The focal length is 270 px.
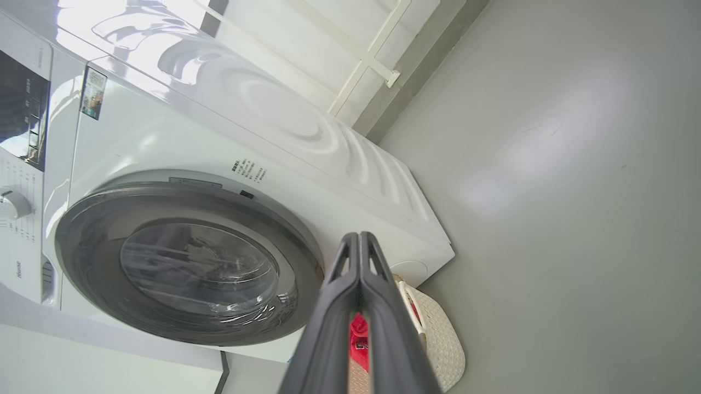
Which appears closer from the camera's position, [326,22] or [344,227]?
[344,227]

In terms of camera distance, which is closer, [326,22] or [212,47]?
[212,47]

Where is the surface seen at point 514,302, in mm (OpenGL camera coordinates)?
(307, -156, -494)

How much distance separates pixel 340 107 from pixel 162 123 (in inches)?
41.36

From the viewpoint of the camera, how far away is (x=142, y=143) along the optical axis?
395mm

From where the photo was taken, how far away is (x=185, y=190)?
0.401 metres

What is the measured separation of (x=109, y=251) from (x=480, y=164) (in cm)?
84.1

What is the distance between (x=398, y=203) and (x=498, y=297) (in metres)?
0.284

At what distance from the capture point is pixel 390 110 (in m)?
1.240

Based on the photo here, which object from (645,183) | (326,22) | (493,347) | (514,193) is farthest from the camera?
(326,22)

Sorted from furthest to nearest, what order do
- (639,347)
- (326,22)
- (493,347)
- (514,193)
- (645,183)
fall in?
(326,22)
(514,193)
(493,347)
(645,183)
(639,347)

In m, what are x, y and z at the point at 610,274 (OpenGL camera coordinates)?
(0.392, -0.084, -0.387)

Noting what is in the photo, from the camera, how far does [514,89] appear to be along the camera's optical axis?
2.340ft

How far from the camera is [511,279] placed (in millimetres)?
518

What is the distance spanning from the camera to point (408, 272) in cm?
64.3

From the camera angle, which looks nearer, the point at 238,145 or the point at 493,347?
the point at 238,145

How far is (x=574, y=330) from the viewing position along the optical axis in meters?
0.399

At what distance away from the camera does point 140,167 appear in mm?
416

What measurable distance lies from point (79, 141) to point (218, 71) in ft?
0.943

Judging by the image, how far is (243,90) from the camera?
57.1 cm

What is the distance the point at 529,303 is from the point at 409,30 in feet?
4.337

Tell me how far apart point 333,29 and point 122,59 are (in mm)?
1012

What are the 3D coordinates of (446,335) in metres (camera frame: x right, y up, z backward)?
(0.183, -0.222, -0.508)
